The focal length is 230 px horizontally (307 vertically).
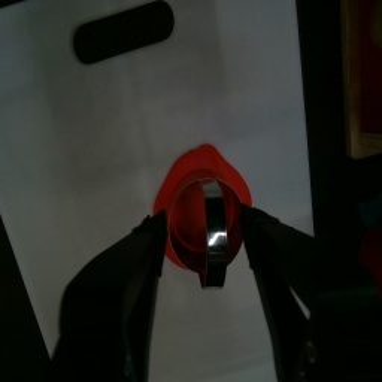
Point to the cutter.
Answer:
(212,236)

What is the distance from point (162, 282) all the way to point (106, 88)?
0.508 feet

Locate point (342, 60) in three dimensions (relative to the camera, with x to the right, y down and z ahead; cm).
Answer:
(14.4, -9.2, 21.7)

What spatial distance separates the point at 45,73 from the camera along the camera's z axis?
0.697 ft

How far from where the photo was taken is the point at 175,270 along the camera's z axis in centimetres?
24.5

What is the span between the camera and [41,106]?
21.7 cm

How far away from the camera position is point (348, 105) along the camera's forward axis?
217 millimetres

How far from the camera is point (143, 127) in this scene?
22.2 centimetres

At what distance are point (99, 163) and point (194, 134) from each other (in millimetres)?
95

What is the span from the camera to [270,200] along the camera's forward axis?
0.24 metres

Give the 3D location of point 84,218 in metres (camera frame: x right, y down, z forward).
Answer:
(-0.106, 0.020, 0.234)

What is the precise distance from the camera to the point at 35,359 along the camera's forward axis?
25.7 centimetres

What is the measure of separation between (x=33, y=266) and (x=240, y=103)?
0.24 metres

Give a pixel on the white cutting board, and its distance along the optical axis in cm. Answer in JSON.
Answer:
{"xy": [194, 120], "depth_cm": 22.2}

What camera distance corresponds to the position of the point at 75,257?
0.24m

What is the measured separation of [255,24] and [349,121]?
111 mm
